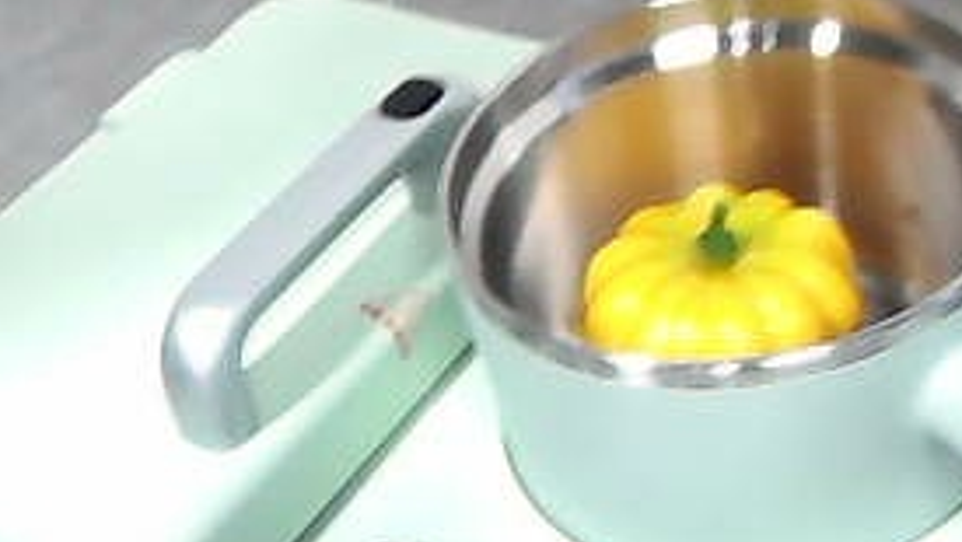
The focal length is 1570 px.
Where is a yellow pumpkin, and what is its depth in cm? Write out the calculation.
Position in the image: (715, 274)
Edges: (589, 272), (855, 272)
Size in pixels = 855 - 589 = 266 px
Physical size ≈ 7.4 cm
Depth = focal length × physical size / size in pixels = 1570 × 7.4 / 266 = 43.7 cm
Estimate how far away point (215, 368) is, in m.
0.430
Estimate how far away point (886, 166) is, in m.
0.432
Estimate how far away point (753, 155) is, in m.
0.457
